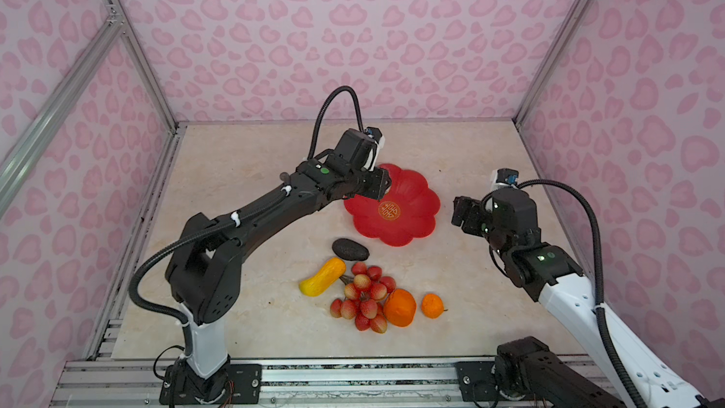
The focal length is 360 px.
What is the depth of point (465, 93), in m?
1.196
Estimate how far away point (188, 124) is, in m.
1.250
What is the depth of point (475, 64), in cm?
110.8
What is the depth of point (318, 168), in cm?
64.0
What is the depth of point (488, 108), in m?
1.245
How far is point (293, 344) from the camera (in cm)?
79.9
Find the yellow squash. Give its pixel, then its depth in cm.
(312, 286), 84.1 cm
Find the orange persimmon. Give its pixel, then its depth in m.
(400, 306), 0.792 m
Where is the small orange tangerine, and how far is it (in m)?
(432, 304), 0.811 m
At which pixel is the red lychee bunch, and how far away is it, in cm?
(367, 291), 79.6 cm
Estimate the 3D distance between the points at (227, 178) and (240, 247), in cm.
64.9
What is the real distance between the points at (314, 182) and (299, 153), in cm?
55.0
